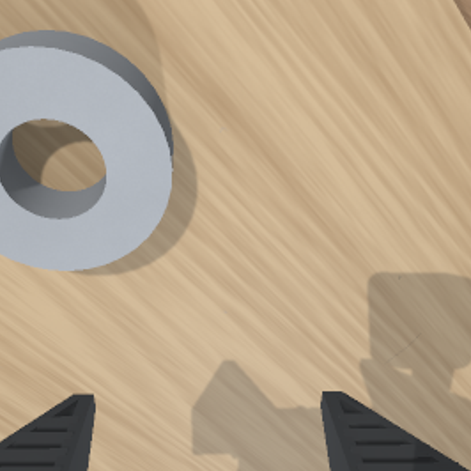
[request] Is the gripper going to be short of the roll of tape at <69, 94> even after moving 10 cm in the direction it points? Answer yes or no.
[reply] No
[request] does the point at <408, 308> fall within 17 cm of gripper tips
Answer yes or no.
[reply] Yes
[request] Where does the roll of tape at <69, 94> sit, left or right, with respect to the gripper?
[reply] Left
